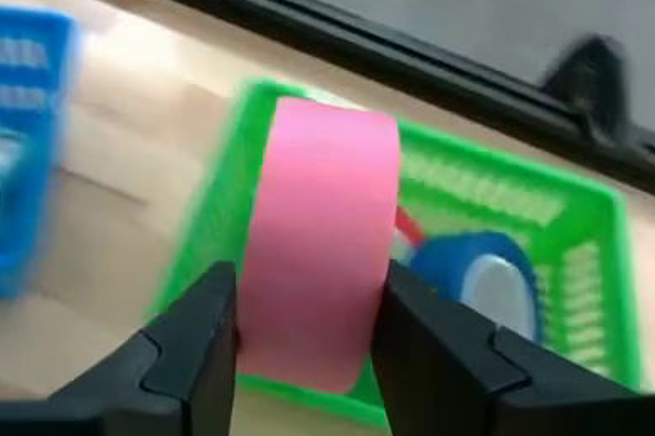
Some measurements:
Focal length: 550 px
Planning a pinch grasp on the pink tape roll: how wide is it? Round it.
Around 1 inch.
Let me check the distance from the green basket seen at column 583, row 260 to the pink tape roll seen at column 312, row 233. Round it.
Around 7 inches.
Guess how far the green basket is from the lens. Round it.
Around 9 inches.
Give an estimate of the overall length of the pink tape roll. Round it.
Around 2 inches.
